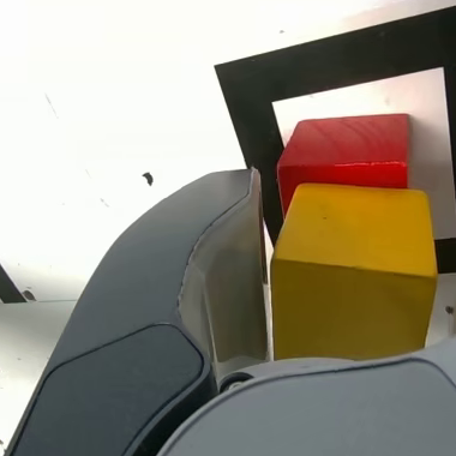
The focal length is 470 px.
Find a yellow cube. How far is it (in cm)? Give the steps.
Location: (352, 262)
Endpoints: (271, 270), (436, 273)
Span in pixels = sqrt((436 - 271)^2 + (273 - 270)^2) = 165 px
Actual span: about 4.0 cm
Depth = focal length * actual span / span in pixels = 470 * 4.0 / 165 = 11.4 cm
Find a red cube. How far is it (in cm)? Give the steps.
Location: (339, 150)
Endpoints: (277, 169), (407, 150)
Span in pixels = sqrt((407 - 277)^2 + (169 - 150)^2) = 131 px
Actual span: about 4.0 cm
Depth = focal length * actual span / span in pixels = 470 * 4.0 / 131 = 14.4 cm
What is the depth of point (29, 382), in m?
0.343
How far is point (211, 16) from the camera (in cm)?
16.7
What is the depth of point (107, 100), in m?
0.197
